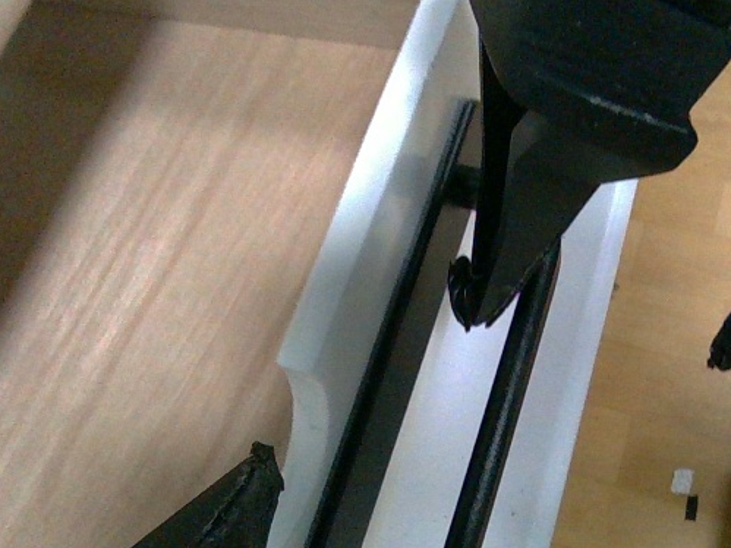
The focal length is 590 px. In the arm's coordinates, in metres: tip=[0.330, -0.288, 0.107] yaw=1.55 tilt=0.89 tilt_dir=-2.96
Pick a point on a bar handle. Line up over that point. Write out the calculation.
Bar handle: at (487, 460)
Going straight down, the gripper lands at: (519, 476)
Gap right in the picture ≈ -0.007 m
Gap up in the picture ≈ 0.004 m
Picture right, in the arm's axes = (cos(yaw), sin(yaw)) = (cos(1.55), sin(1.55)) = (0.021, 1.000)
Picture up, in the arm's axes = (-sin(yaw), cos(yaw)) = (-1.000, 0.021)
Move = gap right · picture right + gap up · picture up = -0.007 · (0.021, 1.000) + 0.004 · (-1.000, 0.021) = (-0.004, -0.007) m
Goal = tip + move = (0.330, -0.288) + (-0.004, -0.007) = (0.326, -0.295) m
Length of the move = √((-0.004)² + (-0.007)²) = 0.008 m
Lined up to begin with (within 0.02 m)? 0.008 < 0.02, so yes
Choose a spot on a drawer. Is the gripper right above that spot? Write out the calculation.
Drawer: at (156, 268)
Going straight down, the gripper lands at: (519, 476)
Gap right in the picture ≈ -0.163 m
Gap up in the picture ≈ 0.097 m
Picture right, in the arm's axes = (cos(yaw), sin(yaw)) = (cos(1.55), sin(1.55)) = (0.021, 1.000)
Picture up, in the arm's axes = (-sin(yaw), cos(yaw)) = (-1.000, 0.021)
Move = gap right · picture right + gap up · picture up = -0.163 · (0.021, 1.000) + 0.097 · (-1.000, 0.021) = (-0.100, -0.161) m
Goal = tip + move = (0.330, -0.288) + (-0.100, -0.161) = (0.230, -0.449) m
Length of the move = √((-0.100)² + (-0.161)²) = 0.190 m
Lined up (within 0.02 m)? 0.190 ≥ 0.02, so no
